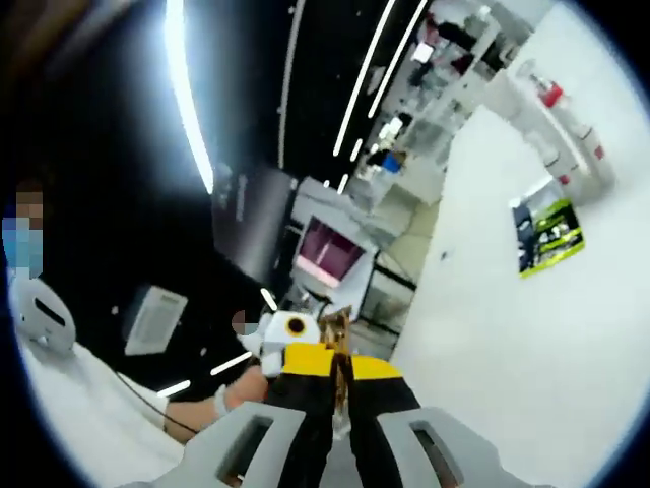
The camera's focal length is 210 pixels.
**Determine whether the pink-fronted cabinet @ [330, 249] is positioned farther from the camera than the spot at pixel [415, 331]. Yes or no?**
yes

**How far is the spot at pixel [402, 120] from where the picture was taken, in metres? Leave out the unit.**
4.407

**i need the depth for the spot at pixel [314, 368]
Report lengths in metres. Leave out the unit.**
0.085

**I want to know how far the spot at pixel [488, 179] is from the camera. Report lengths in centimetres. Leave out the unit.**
41.9

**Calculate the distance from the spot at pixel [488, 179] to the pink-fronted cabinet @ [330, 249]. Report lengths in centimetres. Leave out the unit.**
55.4

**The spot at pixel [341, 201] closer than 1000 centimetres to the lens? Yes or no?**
yes

